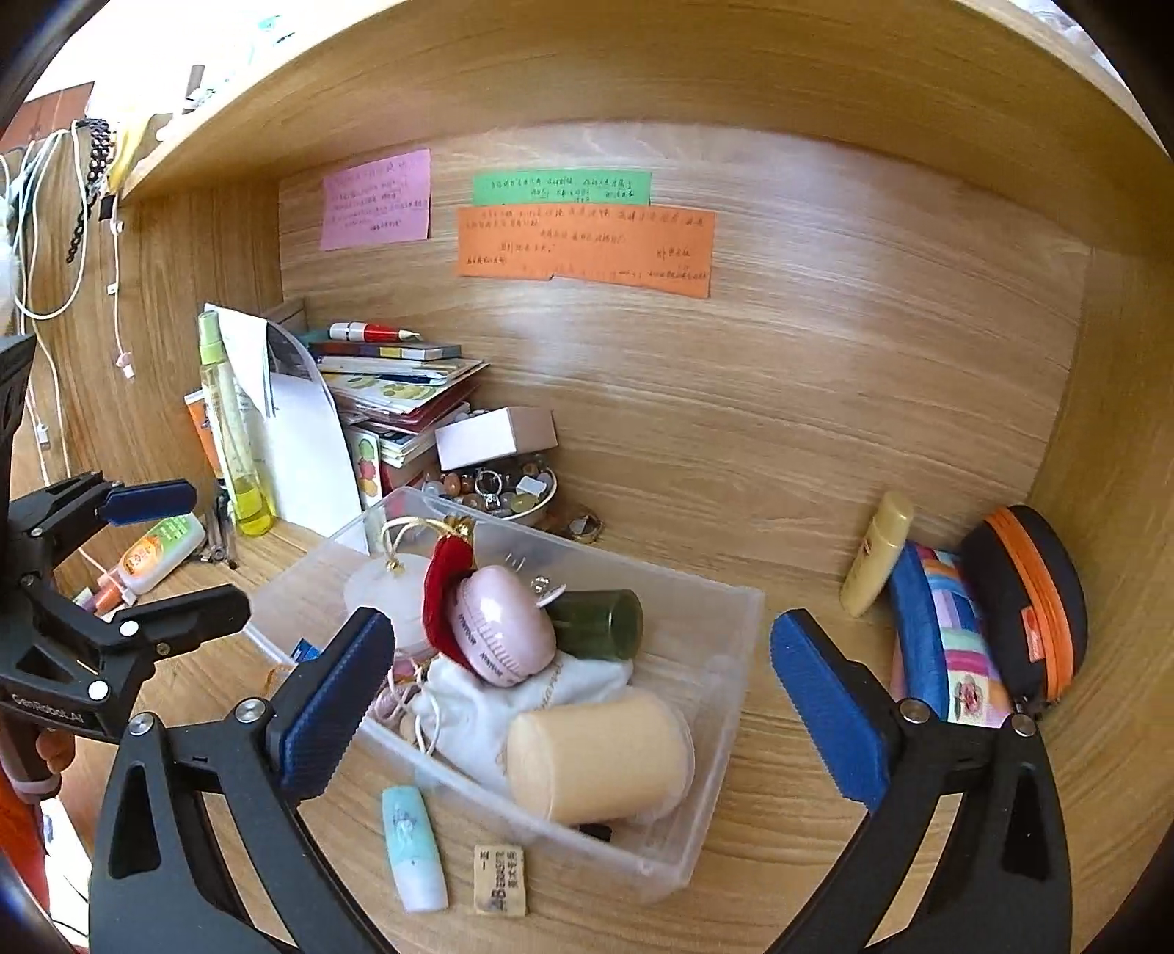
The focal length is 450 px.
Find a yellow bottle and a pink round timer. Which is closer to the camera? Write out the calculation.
Yellow bottle: at (886, 534), depth ≈ 27.2 cm
Pink round timer: at (503, 630), depth ≈ 20.2 cm
Comparison: 20.2 < 27.2
Answer: pink round timer
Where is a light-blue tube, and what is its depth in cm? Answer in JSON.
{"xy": [413, 856], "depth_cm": 15.0}
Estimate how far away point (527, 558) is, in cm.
29.2
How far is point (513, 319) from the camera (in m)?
0.353
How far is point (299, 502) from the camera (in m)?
0.368
